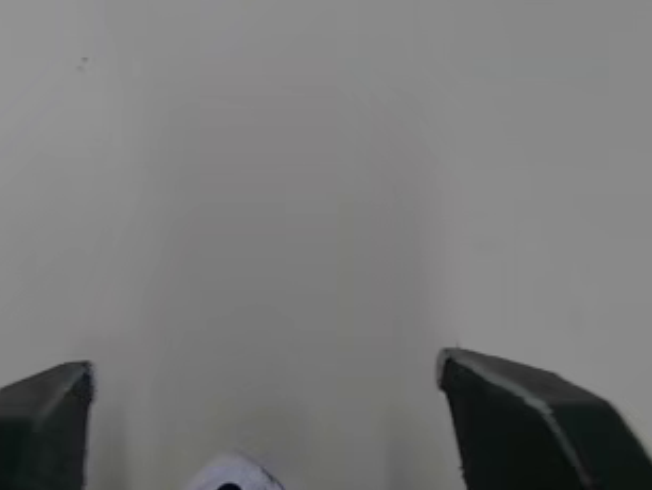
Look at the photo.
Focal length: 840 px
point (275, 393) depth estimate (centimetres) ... 13
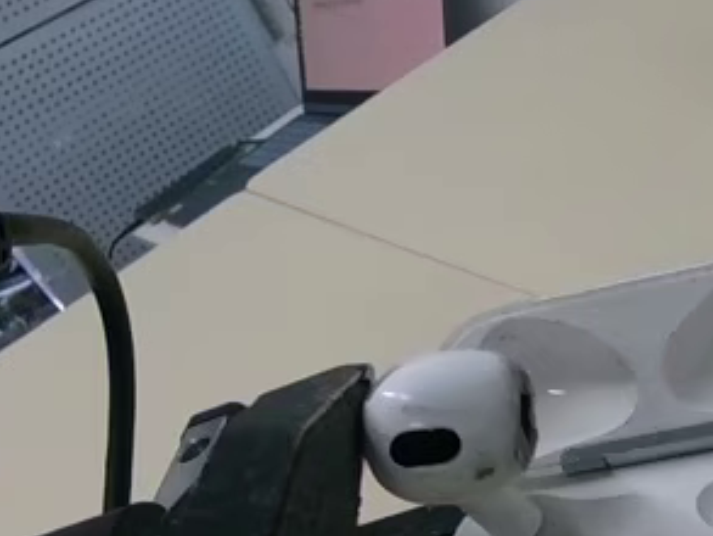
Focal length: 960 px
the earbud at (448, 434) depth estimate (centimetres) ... 9
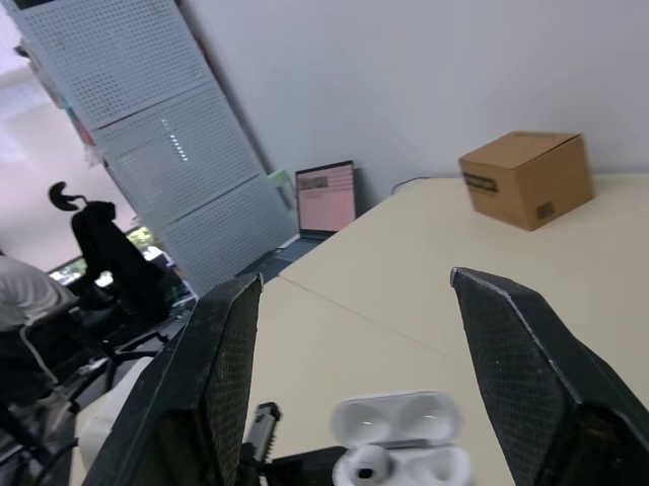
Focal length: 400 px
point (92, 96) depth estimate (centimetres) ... 122
